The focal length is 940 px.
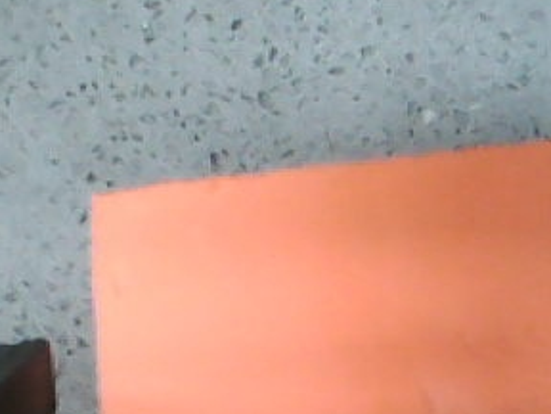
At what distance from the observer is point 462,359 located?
0.10 m

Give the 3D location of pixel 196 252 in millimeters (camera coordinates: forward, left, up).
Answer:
(112, 9, -5)

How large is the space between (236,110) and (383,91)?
0.03 m

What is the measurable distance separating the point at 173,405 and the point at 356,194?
0.03 meters

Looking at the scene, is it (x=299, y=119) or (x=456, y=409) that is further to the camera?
(x=299, y=119)

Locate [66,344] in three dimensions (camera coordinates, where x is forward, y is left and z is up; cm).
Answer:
(17.3, 3.7, -2.4)

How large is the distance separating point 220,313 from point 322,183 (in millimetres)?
19

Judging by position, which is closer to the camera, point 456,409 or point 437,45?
point 456,409

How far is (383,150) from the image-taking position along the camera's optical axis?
0.583 ft

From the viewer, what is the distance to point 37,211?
0.18 meters

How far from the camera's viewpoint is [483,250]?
0.356ft

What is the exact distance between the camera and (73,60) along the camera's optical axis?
0.621ft

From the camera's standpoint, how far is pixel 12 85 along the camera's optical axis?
0.620 ft

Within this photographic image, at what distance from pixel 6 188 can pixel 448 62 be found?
3.43 inches

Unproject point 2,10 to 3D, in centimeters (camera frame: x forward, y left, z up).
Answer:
(19.4, 5.4, 3.9)

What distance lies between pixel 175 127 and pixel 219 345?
0.08 m

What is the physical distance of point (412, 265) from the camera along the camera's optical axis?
109 millimetres

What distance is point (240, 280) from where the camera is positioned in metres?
0.11

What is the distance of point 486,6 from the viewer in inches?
7.26

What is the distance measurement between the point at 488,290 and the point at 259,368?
0.03m
